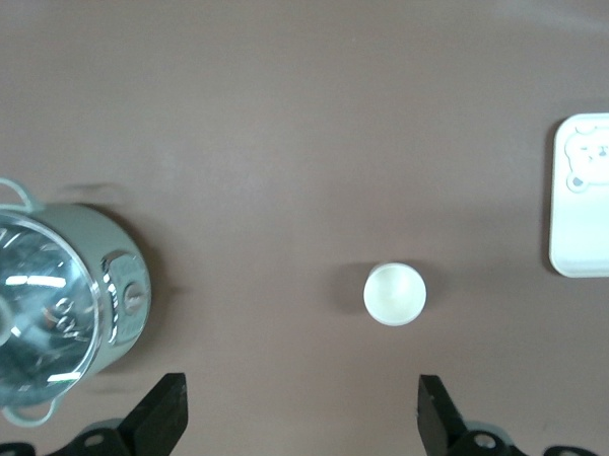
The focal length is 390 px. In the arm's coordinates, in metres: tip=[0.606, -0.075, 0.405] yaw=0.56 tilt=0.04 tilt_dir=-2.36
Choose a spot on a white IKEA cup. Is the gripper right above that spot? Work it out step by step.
White IKEA cup: pixel (395, 288)
Going straight down, the gripper lands at: (332, 262)
Error right in the picture ≈ 0.080 m
Error up in the picture ≈ -0.021 m
Picture right, in the arm's axes = (cos(yaw), sin(yaw)) = (cos(0.56), sin(0.56)) = (0.847, 0.531)
Picture up, in the arm's axes = (-sin(yaw), cos(yaw)) = (-0.531, 0.847)
Move = error right × picture right + error up × picture up = 0.080 × (0.847, 0.531) + (-0.021) × (-0.531, 0.847) = (0.079, 0.025) m
New position = tip + move = (0.606, -0.075) + (0.079, 0.025) = (0.685, -0.050) m
Distance to move = √(0.079² + 0.025²) = 0.083 m
Lined up (within 0.02 m)? 0.083 ≥ 0.02, so no
